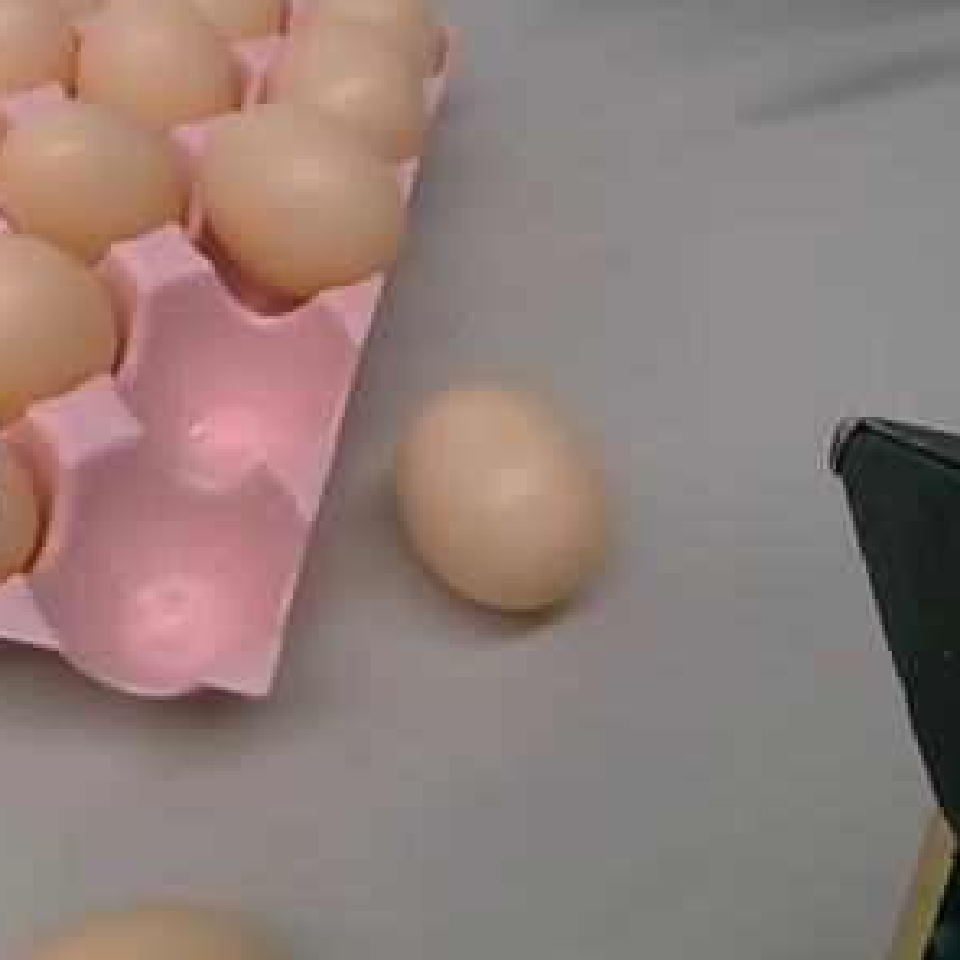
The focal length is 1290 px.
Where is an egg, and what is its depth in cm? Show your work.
Position in the image: (499, 489)
Edge pixels: (417, 415), (585, 583)
Size in the image = √((585 − 417)² + (583 − 415)²) = 238 px
Physical size ≈ 4.4 cm
Depth = focal length × physical size ÷ size in the image = 1290 × 4.4 ÷ 238 = 23.8 cm
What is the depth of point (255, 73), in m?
0.322
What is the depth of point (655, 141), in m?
0.363
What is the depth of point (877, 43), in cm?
41.0
